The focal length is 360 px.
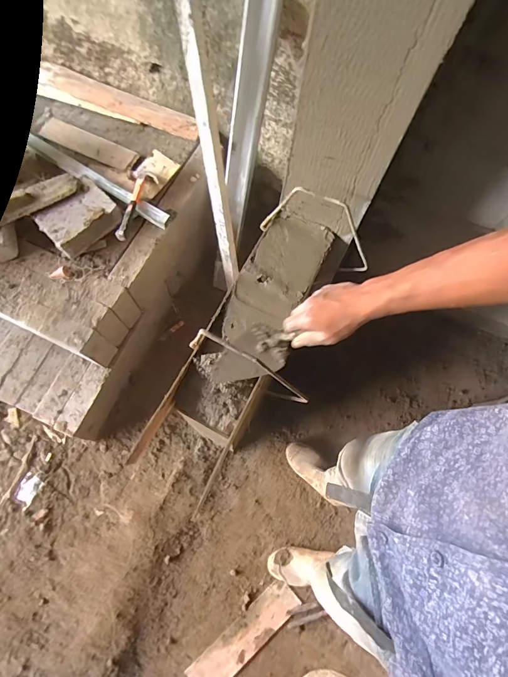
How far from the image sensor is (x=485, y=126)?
801 millimetres

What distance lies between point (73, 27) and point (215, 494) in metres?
1.57

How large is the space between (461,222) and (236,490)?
110.0cm

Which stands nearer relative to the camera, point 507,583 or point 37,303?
point 507,583

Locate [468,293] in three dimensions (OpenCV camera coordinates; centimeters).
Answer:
(24.7, -5.2, 41.6)

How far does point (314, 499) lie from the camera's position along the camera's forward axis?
1246mm

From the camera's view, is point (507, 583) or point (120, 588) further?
point (120, 588)

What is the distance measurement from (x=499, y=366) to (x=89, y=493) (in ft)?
5.29

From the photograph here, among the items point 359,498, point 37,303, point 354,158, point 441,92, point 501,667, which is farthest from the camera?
point 37,303

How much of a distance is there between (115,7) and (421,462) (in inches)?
53.96

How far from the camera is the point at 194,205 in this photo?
1241 mm

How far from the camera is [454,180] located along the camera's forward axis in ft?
3.11

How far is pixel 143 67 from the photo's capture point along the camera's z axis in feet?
3.80

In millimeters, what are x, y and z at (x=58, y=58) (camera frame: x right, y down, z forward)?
(-682, -975, 1255)

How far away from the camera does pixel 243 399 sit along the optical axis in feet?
2.18

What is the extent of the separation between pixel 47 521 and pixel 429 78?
1466mm

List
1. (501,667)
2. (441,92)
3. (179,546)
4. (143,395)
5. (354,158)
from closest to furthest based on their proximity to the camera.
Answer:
(501,667), (354,158), (441,92), (179,546), (143,395)

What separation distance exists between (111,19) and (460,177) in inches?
42.99

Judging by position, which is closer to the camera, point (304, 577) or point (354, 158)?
point (354, 158)

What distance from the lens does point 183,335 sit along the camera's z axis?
1464 mm

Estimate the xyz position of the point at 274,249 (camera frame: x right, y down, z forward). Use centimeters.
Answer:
(4.3, -18.7, 76.0)

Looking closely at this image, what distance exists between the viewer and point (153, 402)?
140.0 cm

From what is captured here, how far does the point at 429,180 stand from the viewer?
3.200 ft
